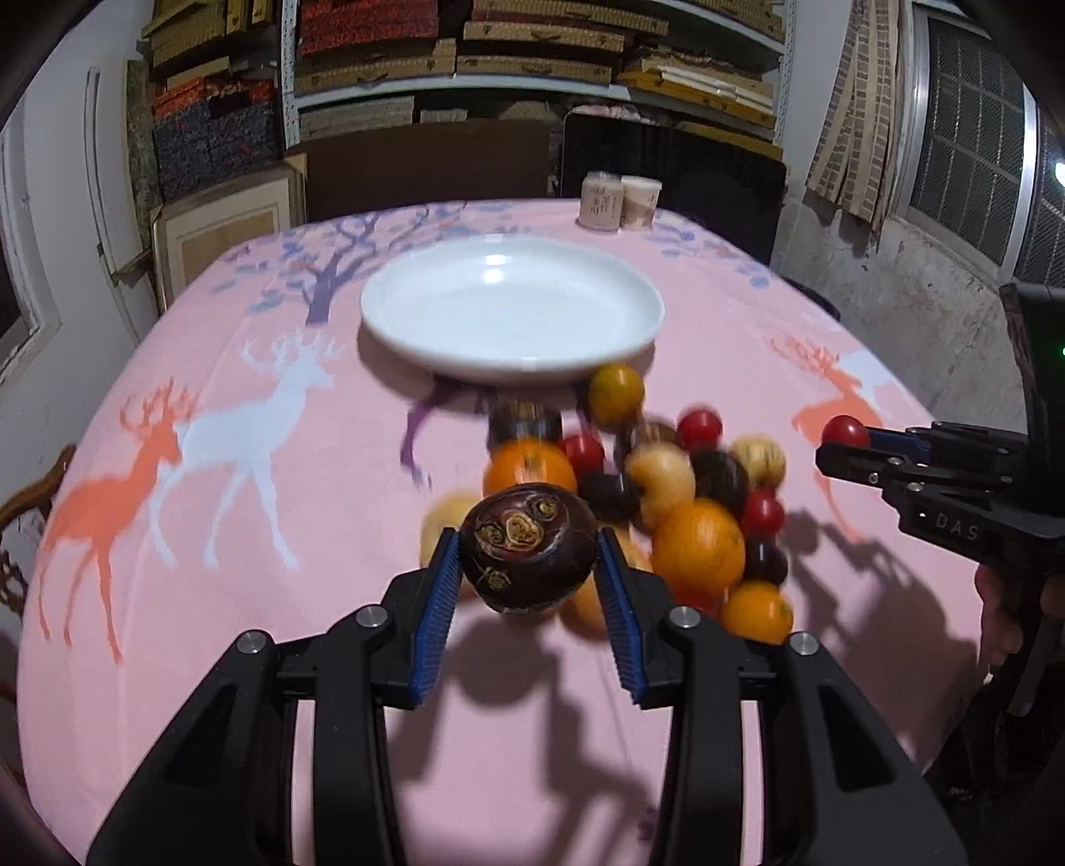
The distance between the camera and the dark purple fruit at pixel column 530, row 548 comes out to 4in.
The actual distance between the dark purple fruit at pixel column 530, row 548 and the white plate at pixel column 513, row 314 is close to 11in.
For the pink tablecloth at pixel column 220, row 600 versus the white plate at pixel column 513, row 314, the deeper object is the white plate.
